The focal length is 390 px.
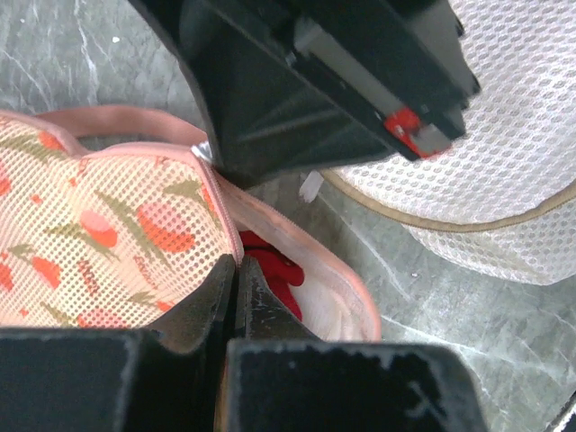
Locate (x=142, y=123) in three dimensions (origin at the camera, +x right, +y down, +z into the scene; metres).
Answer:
(-0.093, -0.059, 0.242)

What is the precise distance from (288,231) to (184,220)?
0.047 meters

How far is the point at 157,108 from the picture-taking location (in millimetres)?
250

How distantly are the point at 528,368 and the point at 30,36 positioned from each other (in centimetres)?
38.7

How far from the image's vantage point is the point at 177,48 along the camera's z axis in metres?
0.091

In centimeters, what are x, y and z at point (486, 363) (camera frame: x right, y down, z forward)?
(11.7, 8.8, 23.8)

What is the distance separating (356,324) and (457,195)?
0.080 meters

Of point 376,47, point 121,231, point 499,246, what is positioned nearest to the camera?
point 376,47

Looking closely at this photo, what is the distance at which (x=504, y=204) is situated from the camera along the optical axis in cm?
18.0

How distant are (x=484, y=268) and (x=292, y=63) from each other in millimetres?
178

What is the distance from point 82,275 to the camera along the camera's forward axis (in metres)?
0.181

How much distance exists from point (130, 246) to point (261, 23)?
124mm

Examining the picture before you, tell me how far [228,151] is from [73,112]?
0.534 feet

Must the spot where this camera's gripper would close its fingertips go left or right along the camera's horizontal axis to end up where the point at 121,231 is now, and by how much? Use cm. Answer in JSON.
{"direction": "left", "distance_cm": 5.7}

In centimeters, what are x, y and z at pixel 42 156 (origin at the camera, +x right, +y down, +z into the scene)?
(-11.5, -2.8, 17.3)

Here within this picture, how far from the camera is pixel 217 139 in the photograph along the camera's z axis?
0.134 metres

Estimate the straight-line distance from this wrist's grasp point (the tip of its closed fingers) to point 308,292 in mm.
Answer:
66

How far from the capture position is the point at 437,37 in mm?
79

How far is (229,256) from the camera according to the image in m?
0.136

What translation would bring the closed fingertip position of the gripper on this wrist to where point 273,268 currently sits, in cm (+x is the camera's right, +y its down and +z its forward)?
(1.0, 0.7, 3.9)

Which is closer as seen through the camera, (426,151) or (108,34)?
(426,151)

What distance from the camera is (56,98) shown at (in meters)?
0.261

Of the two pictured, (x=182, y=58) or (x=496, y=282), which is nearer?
(x=182, y=58)

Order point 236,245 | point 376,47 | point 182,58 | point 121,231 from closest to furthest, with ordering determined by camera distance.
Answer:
point 376,47
point 182,58
point 236,245
point 121,231

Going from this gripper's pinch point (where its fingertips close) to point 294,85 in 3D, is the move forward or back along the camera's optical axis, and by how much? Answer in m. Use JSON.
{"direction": "back", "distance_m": 0.037}

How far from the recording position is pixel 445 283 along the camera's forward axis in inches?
9.29
